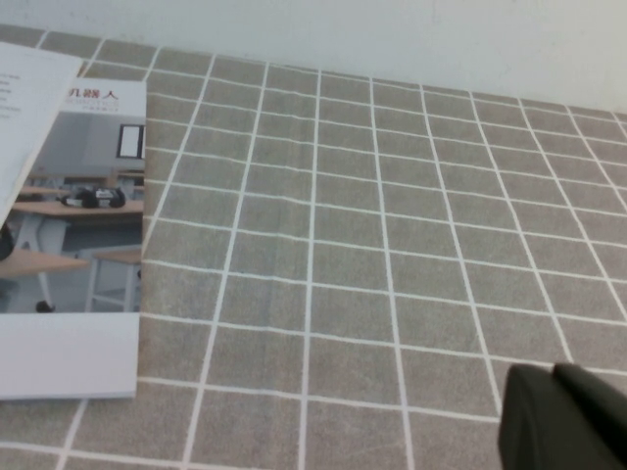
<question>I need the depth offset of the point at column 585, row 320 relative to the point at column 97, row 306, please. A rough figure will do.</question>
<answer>The distance from the camera to the point at column 585, row 320 exceeds that to the point at column 97, row 306 by 7 centimetres.</answer>
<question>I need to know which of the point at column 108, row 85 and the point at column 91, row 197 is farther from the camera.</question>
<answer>Given the point at column 108, row 85 and the point at column 91, row 197, the farther one from the lens is the point at column 108, row 85.</answer>
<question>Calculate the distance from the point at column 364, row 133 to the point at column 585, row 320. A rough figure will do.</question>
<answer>Between the point at column 364, row 133 and the point at column 585, row 320, the distance is 23 centimetres.</answer>
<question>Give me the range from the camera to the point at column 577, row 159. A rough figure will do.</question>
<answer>The picture puts the point at column 577, row 159 at a depth of 53 centimetres.</answer>
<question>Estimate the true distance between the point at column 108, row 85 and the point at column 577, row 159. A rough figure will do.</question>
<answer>The point at column 577, row 159 lies at a distance from the point at column 108, row 85 of about 40 centimetres.</answer>
